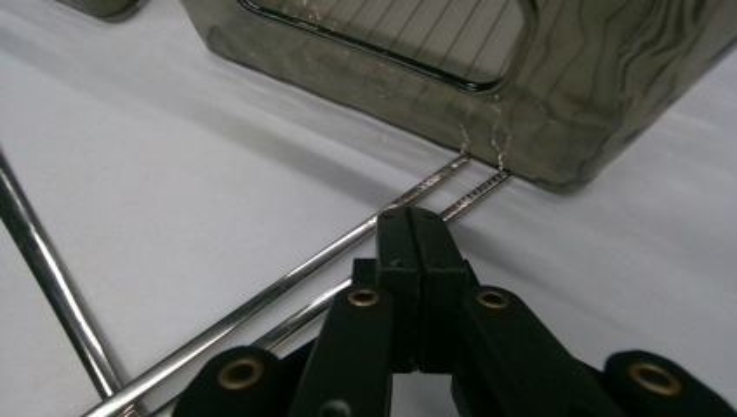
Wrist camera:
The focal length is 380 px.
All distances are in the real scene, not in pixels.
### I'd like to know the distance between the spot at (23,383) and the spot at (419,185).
It's about 4.9in.

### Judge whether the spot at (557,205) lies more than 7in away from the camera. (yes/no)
no

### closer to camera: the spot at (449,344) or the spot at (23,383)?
Looks like the spot at (449,344).

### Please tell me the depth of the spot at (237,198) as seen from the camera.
Depth: 4.7in.

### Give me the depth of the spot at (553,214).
Looks like 4.5in.

